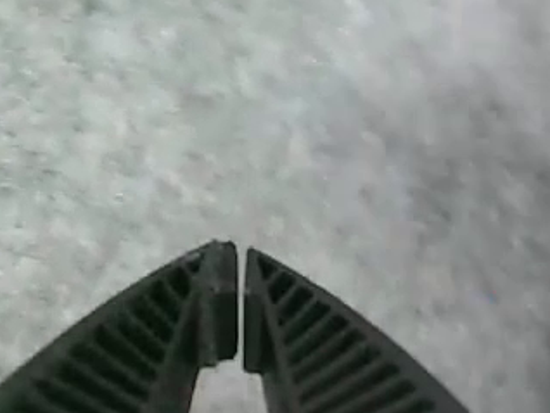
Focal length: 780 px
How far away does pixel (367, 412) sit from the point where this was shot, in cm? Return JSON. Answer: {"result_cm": 9.9}
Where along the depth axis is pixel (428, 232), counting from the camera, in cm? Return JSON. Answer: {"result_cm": 22.3}
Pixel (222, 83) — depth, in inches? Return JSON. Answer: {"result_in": 8.1}
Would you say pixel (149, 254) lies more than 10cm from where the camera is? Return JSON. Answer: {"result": true}
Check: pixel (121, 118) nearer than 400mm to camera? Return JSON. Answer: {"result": true}
